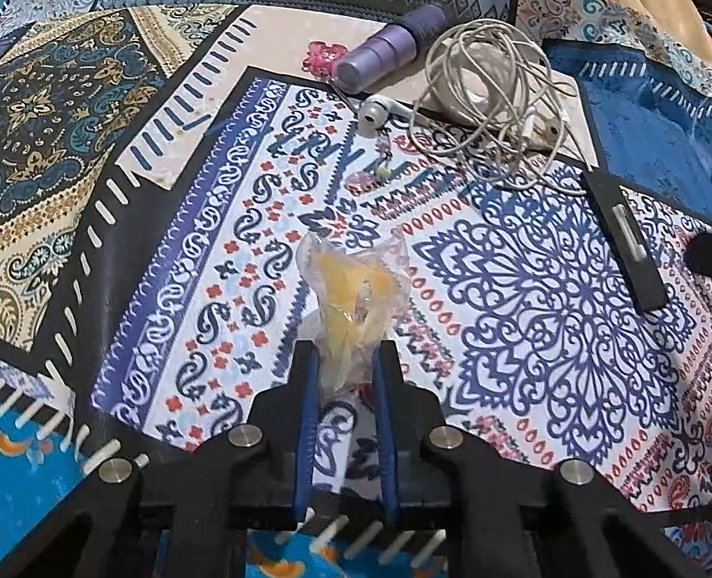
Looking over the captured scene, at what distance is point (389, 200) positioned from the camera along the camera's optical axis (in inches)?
6.31

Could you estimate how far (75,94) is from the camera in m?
0.169

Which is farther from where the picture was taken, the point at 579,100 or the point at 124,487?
the point at 579,100

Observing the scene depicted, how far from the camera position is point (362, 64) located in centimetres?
17.5

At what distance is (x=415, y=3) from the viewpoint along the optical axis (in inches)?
11.01

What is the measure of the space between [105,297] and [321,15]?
0.665ft

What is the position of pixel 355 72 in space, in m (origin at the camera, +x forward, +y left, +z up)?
(0.175, 0.000, 0.098)

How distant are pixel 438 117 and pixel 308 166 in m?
0.073

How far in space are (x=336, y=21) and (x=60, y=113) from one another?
0.165 meters

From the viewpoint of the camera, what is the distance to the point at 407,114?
0.596 ft

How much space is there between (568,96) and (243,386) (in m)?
0.243

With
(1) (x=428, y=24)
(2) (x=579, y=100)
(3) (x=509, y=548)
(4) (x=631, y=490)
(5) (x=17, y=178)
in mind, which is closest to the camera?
(3) (x=509, y=548)

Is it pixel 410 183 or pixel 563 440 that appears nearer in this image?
pixel 563 440

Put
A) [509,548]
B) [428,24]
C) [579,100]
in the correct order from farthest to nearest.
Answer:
[579,100]
[428,24]
[509,548]

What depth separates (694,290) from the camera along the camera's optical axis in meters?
0.168

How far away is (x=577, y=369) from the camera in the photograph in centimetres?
14.0

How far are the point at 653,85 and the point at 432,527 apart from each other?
389 millimetres

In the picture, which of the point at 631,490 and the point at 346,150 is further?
the point at 346,150

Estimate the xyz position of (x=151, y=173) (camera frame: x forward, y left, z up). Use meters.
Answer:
(0.145, 0.078, 0.043)

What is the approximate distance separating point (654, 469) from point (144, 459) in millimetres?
177

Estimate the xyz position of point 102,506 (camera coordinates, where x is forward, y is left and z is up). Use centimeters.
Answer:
(5.8, 4.4, -3.9)

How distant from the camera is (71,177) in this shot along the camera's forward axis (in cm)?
14.5

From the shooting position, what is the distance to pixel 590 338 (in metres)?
0.147
